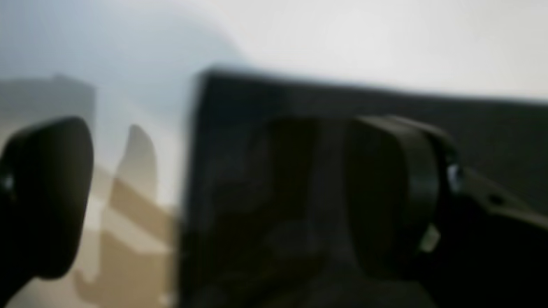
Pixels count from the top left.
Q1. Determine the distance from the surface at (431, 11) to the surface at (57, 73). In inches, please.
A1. 5.4 inches

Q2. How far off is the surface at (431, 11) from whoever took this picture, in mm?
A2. 145 millimeters

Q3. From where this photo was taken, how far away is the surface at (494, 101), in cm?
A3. 15.4 centimeters

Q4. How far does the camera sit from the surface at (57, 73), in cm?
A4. 13.2 centimeters

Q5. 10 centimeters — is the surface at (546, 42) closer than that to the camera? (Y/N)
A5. N

